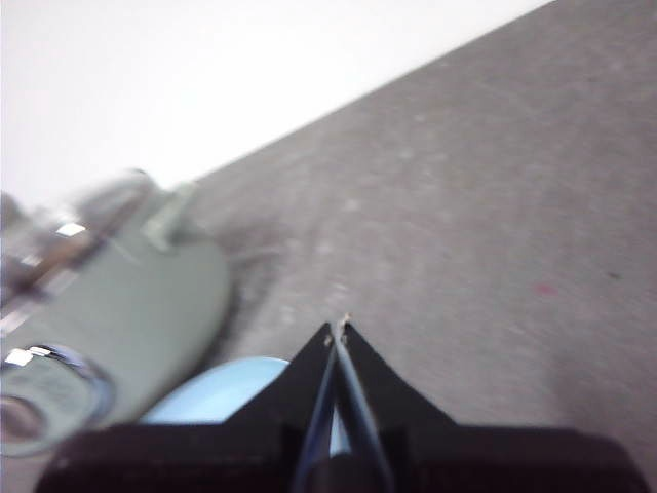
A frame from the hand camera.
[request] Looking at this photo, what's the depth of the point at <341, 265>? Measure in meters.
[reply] about 0.406 meters
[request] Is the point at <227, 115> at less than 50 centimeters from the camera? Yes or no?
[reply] no
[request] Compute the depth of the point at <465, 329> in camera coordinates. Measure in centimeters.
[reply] about 28.2 centimeters
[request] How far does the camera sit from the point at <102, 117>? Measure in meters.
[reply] about 0.833 meters
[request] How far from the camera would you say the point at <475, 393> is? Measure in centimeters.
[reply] about 24.7 centimeters
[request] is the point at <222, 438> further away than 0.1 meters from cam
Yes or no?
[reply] no
